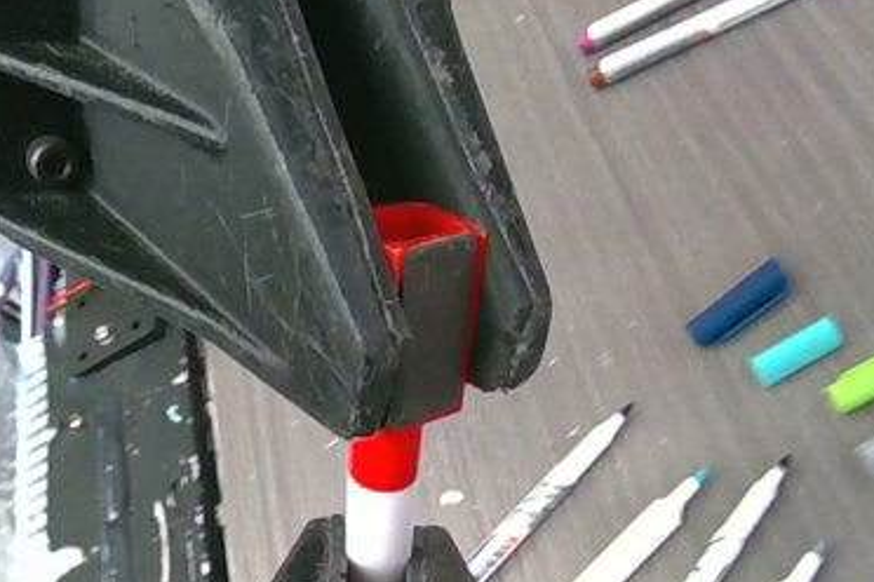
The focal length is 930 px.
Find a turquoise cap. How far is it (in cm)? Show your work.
Location: (818, 339)
Edge pixels: (754, 375), (840, 326)
Size in the image = √((840 − 754)² + (375 − 326)²) = 99 px
Physical size ≈ 3.3 cm
Distance = focal length × physical size / size in the image = 930 × 3.3 / 99 = 31.0 cm
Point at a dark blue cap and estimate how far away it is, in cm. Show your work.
Location: (762, 292)
Edge pixels: (696, 339), (785, 273)
Size in the image = √((785 − 696)² + (339 − 273)²) = 111 px
Physical size ≈ 3.9 cm
Distance = focal length × physical size / size in the image = 930 × 3.9 / 111 = 32.7 cm
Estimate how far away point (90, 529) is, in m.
0.485
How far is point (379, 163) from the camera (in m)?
0.112
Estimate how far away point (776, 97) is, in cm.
38.1
